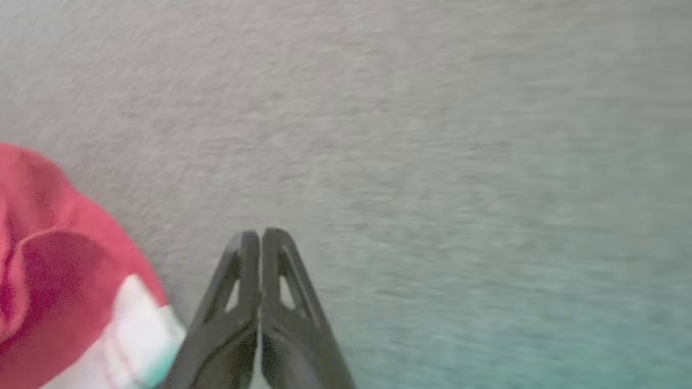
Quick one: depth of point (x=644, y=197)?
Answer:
4.5 inches.
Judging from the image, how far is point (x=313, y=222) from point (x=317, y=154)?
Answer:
0.9 inches.
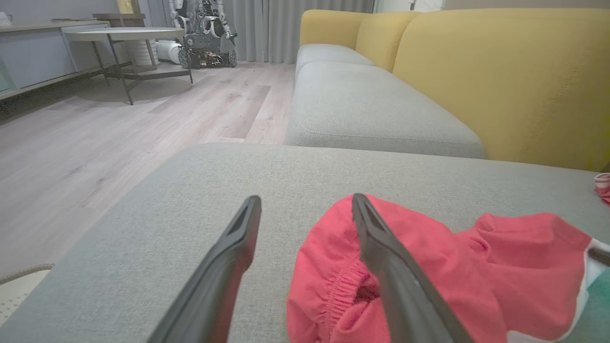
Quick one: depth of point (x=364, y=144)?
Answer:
24.5 inches.
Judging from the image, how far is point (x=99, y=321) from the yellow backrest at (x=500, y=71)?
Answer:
39.2 inches.
